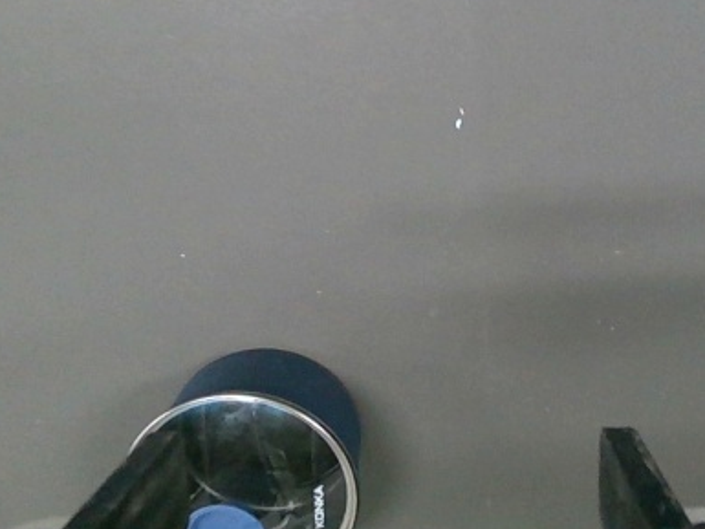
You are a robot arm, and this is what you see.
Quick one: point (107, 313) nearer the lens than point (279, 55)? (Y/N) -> N
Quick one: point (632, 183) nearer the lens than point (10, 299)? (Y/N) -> Y
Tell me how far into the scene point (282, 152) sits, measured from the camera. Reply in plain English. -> Roughly 0.544 meters from the viewpoint.
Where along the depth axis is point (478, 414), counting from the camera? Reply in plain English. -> Somewhere near 0.602 meters.
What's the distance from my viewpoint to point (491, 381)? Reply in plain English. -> It's roughly 0.591 meters from the lens.
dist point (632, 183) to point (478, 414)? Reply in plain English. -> They're about 0.231 meters apart.
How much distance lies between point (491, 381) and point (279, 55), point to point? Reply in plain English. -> It's about 0.311 meters.
